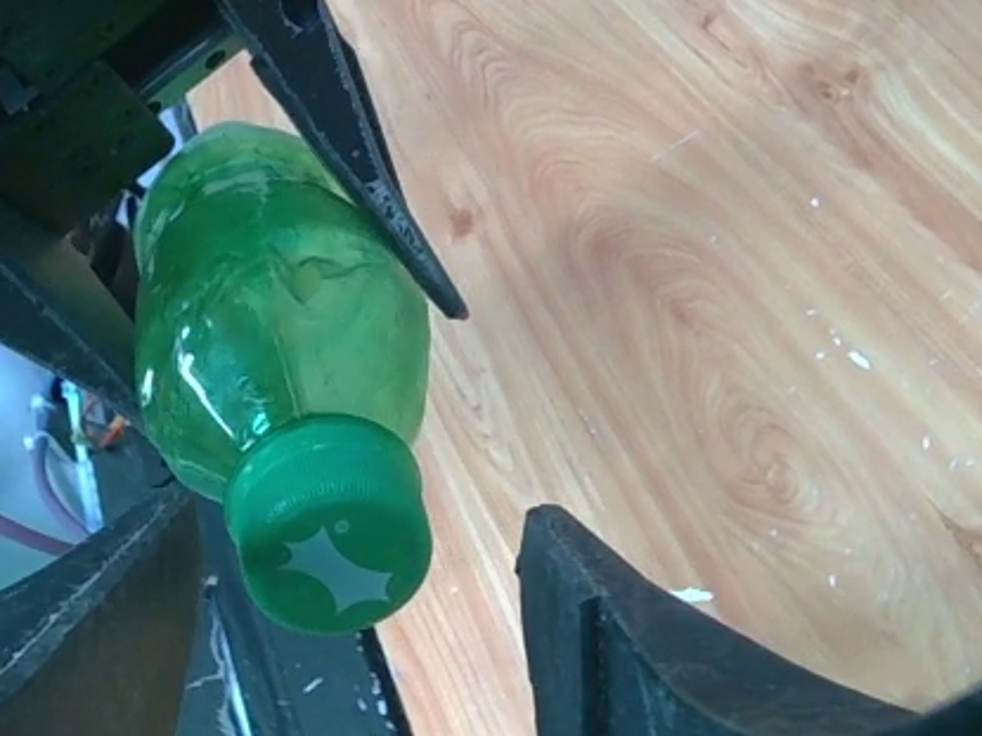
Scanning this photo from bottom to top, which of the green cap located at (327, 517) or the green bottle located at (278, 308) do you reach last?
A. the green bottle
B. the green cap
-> A
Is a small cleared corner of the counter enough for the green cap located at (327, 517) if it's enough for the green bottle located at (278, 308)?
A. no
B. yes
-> B
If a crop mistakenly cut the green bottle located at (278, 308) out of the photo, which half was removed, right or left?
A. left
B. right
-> A
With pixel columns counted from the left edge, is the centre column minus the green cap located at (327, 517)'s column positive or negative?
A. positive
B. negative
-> A
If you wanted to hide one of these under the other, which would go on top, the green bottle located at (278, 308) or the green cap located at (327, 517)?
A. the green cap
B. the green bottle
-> B
